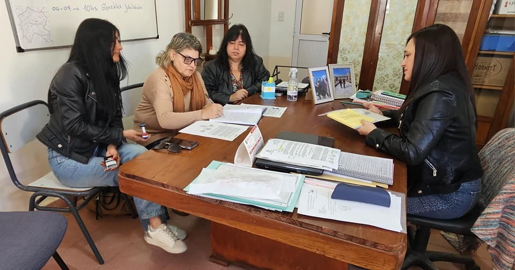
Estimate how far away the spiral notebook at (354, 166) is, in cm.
102.7
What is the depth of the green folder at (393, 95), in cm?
202.7
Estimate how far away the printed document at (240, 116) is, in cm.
161.0
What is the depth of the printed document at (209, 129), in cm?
139.4
